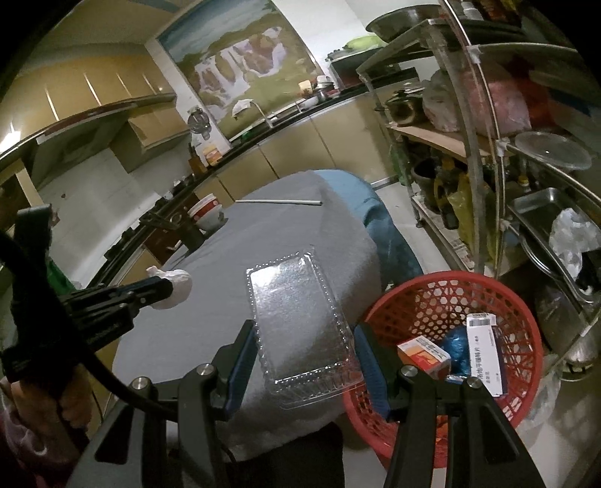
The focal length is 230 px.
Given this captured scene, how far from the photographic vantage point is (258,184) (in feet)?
5.57

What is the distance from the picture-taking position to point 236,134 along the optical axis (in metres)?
1.95

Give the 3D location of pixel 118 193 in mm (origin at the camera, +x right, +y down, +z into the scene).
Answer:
(-1443, -545, 1299)

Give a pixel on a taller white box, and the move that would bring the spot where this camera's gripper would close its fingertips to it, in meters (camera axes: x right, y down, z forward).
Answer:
(485, 353), offset (0.212, 0.069, 0.064)

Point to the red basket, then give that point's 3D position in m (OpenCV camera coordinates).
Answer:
[432,300], at (0.185, 0.053, 0.293)

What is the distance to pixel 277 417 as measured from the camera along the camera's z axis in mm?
224

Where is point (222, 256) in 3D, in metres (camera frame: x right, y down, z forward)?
(-0.203, -0.019, 0.553)

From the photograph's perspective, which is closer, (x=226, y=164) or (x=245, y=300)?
(x=245, y=300)

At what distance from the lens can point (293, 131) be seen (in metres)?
1.43

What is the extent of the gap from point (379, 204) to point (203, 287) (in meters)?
0.40

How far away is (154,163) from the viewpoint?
1.72 meters

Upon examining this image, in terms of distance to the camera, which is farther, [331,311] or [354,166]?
[354,166]

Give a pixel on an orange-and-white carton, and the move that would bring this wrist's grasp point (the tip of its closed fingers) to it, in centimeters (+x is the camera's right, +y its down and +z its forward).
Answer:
(425, 355), offset (16.3, 8.7, 13.6)

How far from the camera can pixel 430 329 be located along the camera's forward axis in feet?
1.04

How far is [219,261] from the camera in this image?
53.6cm

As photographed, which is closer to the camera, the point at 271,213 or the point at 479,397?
the point at 479,397

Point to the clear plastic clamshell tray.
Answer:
[301, 327]

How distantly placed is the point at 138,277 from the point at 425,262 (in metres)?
1.32

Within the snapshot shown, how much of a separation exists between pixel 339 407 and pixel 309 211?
37.7cm

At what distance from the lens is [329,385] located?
0.10m

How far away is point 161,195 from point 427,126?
2.06 m
